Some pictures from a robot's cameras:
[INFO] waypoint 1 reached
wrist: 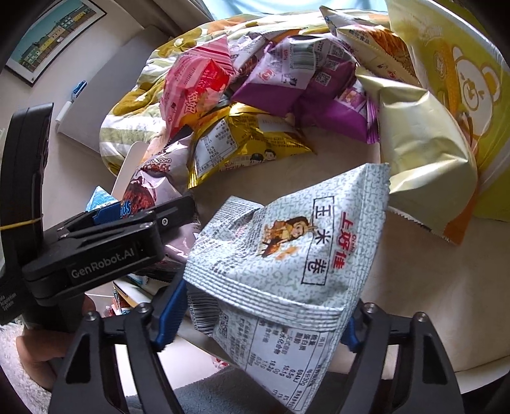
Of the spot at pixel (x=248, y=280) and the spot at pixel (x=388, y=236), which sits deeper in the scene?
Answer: spot at pixel (x=388, y=236)
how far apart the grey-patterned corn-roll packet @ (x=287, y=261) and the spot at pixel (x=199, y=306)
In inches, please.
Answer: 2.5
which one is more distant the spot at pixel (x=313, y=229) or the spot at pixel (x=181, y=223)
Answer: spot at pixel (x=181, y=223)
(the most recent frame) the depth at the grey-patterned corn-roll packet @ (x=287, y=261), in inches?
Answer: 3.0
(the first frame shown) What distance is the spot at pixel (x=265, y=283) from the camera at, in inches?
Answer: 3.1
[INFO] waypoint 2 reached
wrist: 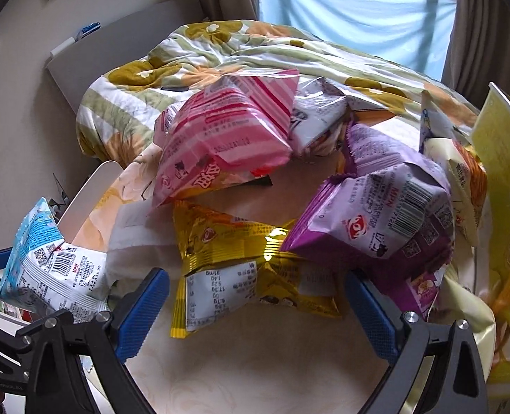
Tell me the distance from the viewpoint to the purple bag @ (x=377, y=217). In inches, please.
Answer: 3.4
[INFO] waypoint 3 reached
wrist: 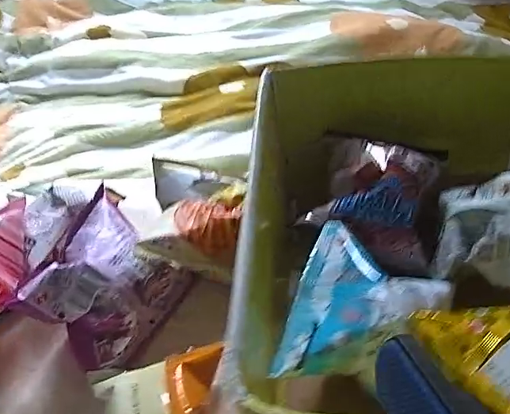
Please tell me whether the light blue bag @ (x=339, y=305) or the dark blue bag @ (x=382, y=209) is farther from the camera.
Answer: dark blue bag
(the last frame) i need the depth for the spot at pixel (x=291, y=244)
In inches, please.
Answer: 16.6
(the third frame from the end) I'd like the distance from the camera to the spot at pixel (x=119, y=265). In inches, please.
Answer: 3.3
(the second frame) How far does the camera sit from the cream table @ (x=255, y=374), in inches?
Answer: 4.4
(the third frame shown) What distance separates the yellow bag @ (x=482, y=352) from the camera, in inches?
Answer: 10.1
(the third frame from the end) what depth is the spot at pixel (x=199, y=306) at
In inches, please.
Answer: 4.1
